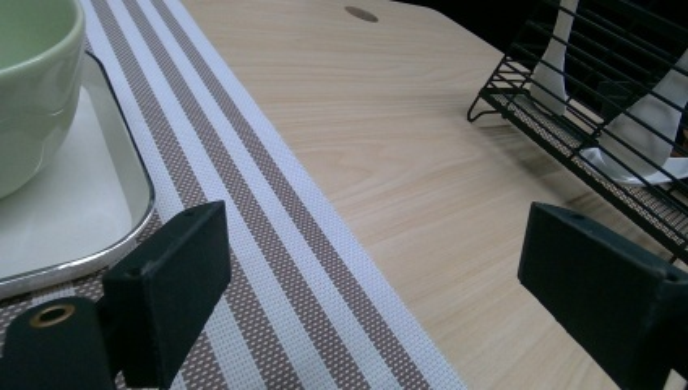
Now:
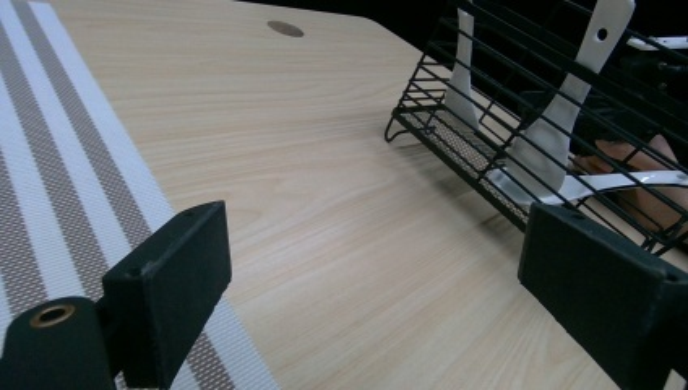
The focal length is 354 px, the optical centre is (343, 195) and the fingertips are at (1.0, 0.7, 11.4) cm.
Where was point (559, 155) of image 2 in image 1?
[667, 131]
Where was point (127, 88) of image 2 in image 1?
[240, 57]
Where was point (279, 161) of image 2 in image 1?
[378, 130]
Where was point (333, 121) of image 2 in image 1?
[418, 99]
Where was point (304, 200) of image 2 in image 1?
[406, 165]
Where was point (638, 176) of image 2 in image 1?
out of view
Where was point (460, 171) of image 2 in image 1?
[550, 149]
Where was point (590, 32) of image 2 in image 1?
out of view
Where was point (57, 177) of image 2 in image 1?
[205, 130]
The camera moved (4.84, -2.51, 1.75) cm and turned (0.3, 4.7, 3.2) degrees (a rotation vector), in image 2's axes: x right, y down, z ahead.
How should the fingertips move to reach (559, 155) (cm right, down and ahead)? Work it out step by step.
Match in image 1: (667, 131)
Lens distortion: small
With the camera's turn undone = (667, 131) rotated by (-0.3, -4.7, -3.2) degrees = (613, 121)
Shift in x = 613 - 559 = 54 px
Pixels from centre = 613 - 343 = 270 px
Depth = (focal length × move right - pixels from centre × move ahead) / shift = (354 × 4.84 - 270 × 1.75) / 54 = (1713.36 - 472.5) / 54 = 1240.86 / 54 = 23.0 cm
Right of the camera = (x - centre x) × depth / focal length = (559 - 343) × 23.0 / 354 = 14.0 cm
Down from the camera = (y - centre y) × depth / focal length = (155 - 195) × 23.0 / 354 = -2.6 cm
Offset = (right, down, depth) - fingertips = (14.0, -2.6, 23.0) - (1.0, 0.7, 11.4) = (13.0, -3.3, 11.6) cm
Between the fingers? no
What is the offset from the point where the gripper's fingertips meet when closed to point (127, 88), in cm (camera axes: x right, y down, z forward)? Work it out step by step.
Match in image 1: (240, 57)
Lens distortion: small
With the camera's turn undone = (240, 57) rotated by (-0.3, -4.7, -3.2) degrees = (200, 62)
Shift in x = 200 - 127 = 73 px
Pixels from centre = 200 - 343 = -143 px
Depth = (focal length × move right - pixels from centre × move ahead) / shift = (354 × 4.84 - (-143) × 1.75) / 73 = (1713.36 - (-250.25)) / 73 = 1963.61 / 73 = 26.9 cm
Right of the camera ≈ -16.7 cm
Down from the camera ≈ -8.2 cm
Offset = (right, down, depth) - fingertips = (-16.7, -8.2, 26.9) - (1.0, 0.7, 11.4) = (-17.7, -8.9, 15.5) cm
Between the fingers? no
